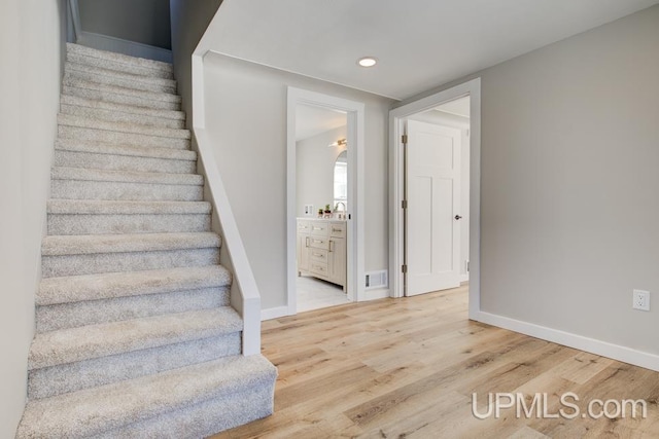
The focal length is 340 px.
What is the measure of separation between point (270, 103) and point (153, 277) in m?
1.85

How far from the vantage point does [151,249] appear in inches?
74.6

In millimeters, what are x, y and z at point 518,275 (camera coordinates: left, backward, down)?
(-1465, -2664, 431)

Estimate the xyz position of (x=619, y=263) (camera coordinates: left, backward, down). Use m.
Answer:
(-1.80, -2.14, 0.28)

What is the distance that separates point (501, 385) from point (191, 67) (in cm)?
298

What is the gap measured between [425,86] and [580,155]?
151 centimetres

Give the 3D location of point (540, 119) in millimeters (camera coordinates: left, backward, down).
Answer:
(-1538, -2510, -730)

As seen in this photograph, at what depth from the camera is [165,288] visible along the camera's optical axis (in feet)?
5.66

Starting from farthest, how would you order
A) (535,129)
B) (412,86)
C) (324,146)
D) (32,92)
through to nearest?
(324,146) > (412,86) > (535,129) > (32,92)

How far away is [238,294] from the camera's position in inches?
69.6

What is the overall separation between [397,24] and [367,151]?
1.51 metres

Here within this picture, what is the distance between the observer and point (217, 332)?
5.31 feet

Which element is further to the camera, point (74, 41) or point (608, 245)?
point (74, 41)

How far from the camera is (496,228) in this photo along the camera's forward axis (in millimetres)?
2793

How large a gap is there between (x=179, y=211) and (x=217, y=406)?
121 cm

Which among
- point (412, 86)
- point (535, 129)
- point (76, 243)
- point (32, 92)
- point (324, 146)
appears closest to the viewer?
point (32, 92)

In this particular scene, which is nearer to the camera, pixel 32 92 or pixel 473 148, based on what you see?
pixel 32 92

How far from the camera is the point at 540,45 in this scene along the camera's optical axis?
2.47m

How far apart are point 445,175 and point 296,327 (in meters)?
2.49

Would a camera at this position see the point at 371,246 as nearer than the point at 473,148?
No

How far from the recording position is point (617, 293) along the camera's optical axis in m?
2.15

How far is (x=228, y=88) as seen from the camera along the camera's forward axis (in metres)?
2.82

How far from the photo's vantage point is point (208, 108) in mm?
2752
